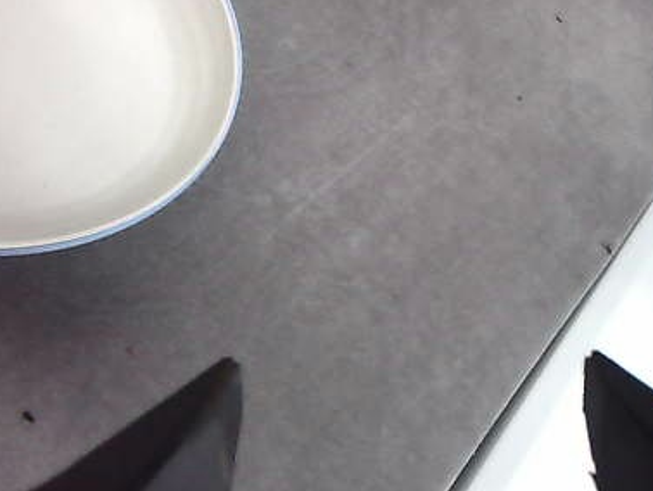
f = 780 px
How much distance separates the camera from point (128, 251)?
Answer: The camera is 0.350 meters from point (128, 251).
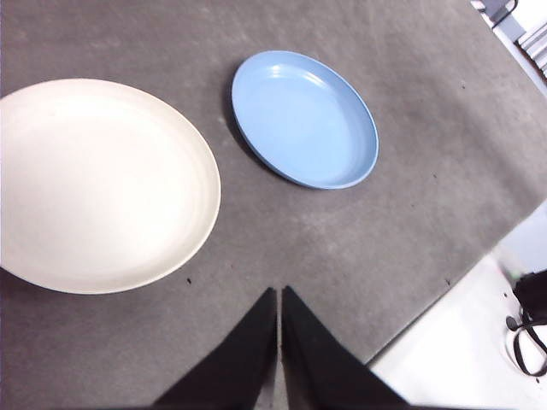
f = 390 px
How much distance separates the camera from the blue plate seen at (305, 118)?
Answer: The camera is 0.496 meters from the blue plate seen at (305, 118).
